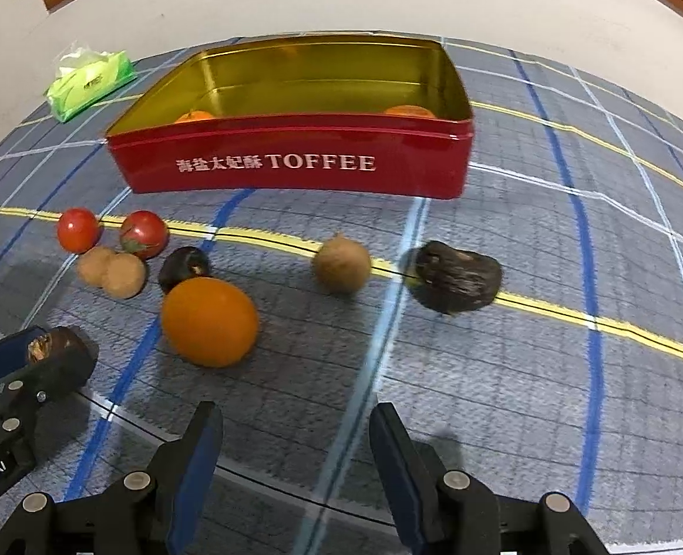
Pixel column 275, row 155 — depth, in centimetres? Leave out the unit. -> 19.5
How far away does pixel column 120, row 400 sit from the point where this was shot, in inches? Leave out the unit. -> 5.3
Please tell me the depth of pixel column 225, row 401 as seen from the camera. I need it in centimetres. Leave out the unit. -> 13.5
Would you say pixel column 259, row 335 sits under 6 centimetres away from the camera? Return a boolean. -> false
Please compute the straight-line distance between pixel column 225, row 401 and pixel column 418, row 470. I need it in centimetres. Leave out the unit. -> 8.8
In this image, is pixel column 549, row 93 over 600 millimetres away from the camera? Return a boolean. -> false
